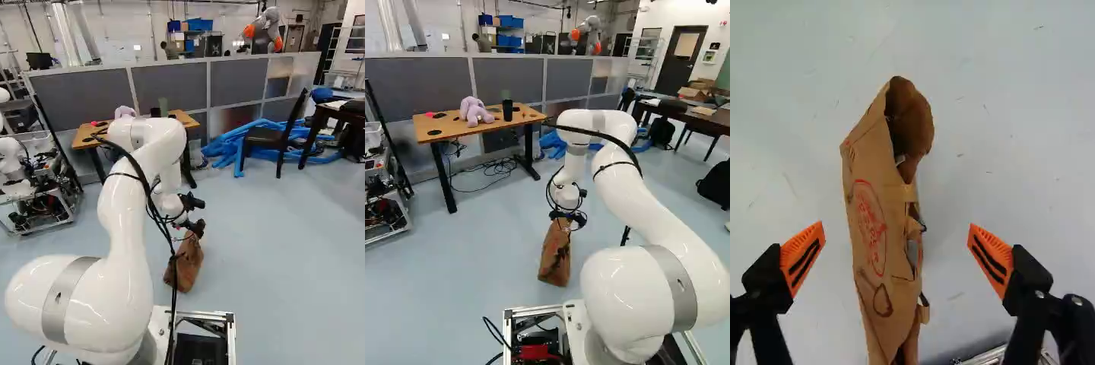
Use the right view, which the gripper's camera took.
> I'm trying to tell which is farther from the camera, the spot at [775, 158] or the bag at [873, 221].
the spot at [775, 158]
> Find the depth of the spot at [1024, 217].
54.7 cm
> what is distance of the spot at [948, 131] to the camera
51.9 cm
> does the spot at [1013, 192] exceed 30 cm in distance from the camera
yep
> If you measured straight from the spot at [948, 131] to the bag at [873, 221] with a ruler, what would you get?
34.9 cm
